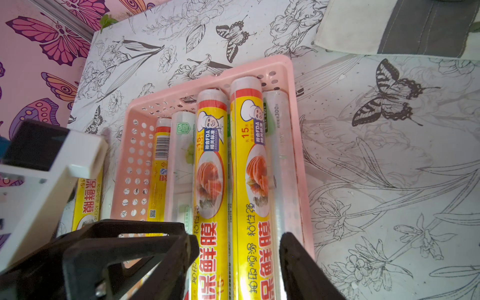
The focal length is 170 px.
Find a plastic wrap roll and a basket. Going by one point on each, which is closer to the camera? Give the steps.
Plastic wrap roll: at (252, 226), depth ≈ 15.9 cm
Basket: at (272, 69), depth ≈ 19.4 cm
Compare the depths: 15.9 < 19.4
Closer to the camera: plastic wrap roll
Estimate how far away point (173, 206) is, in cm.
23.4
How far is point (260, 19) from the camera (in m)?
0.312
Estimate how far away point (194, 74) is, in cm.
34.4
